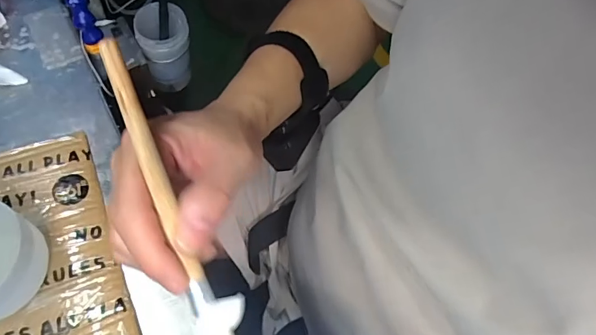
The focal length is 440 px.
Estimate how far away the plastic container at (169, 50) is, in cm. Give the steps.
Opposite edges: (158, 2), (163, 91)
Real span ~ 13.1 cm
Apparent span = sqrt((163 - 158)**2 + (91 - 2)**2) = 89 px
Depth = focal length * real span / apparent span = 440 * 13.1 / 89 = 64.8 cm
